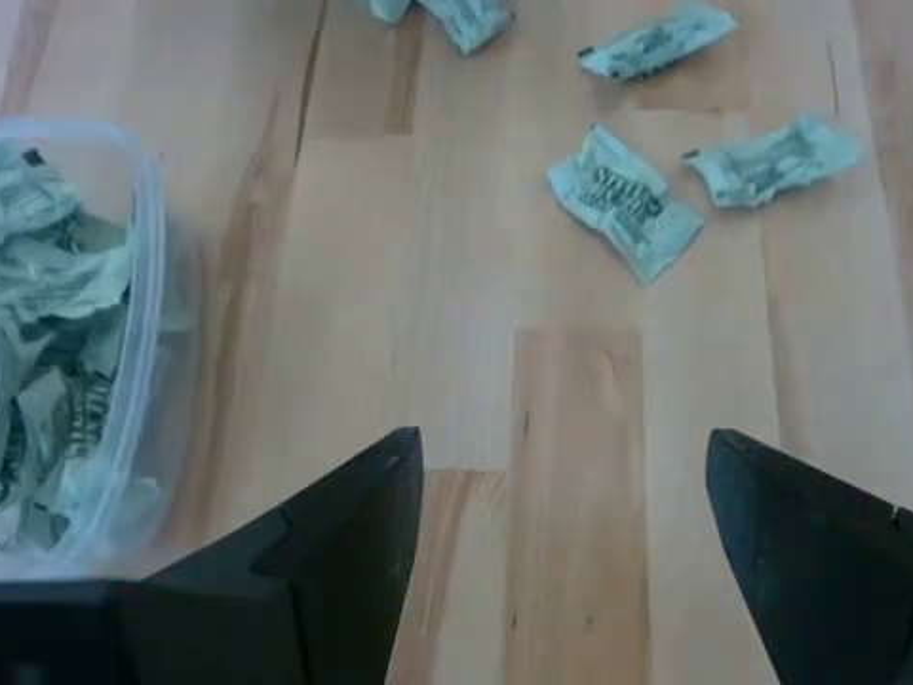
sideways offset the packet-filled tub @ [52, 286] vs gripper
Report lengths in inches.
From here, 5.8 in left.
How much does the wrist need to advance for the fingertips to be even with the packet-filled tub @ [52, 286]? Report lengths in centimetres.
7.9 cm forward.
